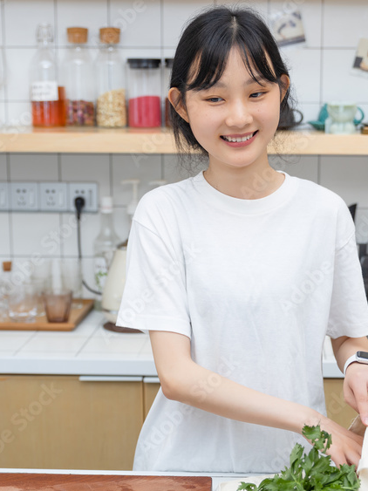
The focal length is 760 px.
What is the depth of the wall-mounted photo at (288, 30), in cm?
232.0
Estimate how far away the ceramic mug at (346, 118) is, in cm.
219.7
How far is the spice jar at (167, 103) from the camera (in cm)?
230.5
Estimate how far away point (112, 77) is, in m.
2.296
